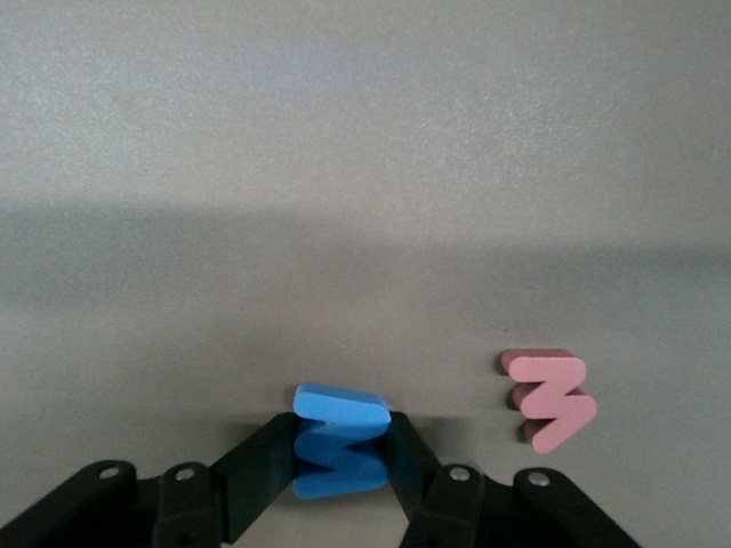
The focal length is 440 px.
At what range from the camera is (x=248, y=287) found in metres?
0.140

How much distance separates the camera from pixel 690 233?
0.142m

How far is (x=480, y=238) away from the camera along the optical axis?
0.140 metres

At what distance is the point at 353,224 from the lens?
13.8 cm

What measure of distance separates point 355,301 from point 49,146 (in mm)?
103

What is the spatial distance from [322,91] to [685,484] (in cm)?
18.5

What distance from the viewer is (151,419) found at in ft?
0.484

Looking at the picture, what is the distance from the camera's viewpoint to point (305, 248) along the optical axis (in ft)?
0.455

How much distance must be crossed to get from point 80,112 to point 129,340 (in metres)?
0.071

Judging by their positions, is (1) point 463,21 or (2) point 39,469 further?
(2) point 39,469

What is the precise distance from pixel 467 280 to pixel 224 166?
8.3 cm

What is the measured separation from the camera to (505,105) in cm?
13.3

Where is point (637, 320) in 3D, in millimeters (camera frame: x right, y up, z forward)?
(90, -14, 147)

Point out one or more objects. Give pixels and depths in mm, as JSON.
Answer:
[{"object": "blue zigzag letter", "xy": [340, 405], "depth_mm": 137}]

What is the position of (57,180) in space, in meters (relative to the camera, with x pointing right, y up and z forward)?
(-0.094, 0.030, 0.132)

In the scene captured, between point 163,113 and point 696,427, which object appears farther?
point 696,427

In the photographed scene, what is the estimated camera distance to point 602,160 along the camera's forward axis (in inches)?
5.38
